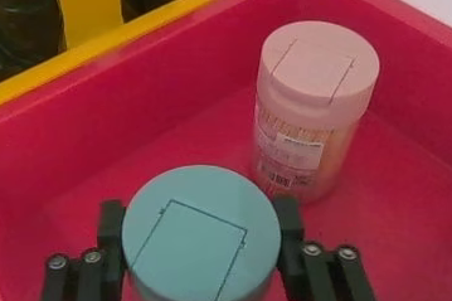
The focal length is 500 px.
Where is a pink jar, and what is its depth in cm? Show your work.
Location: (319, 71)
Opposite edges: (257, 100), (358, 121)
Size in the image = sqrt((358 - 257)^2 + (121 - 100)^2) = 103 px
Actual size ≈ 4.2 cm
Depth = focal length * actual size / size in the image = 500 * 4.2 / 103 = 20.4 cm
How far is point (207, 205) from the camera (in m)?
0.152
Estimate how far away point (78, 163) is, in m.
0.247
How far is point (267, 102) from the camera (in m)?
0.209
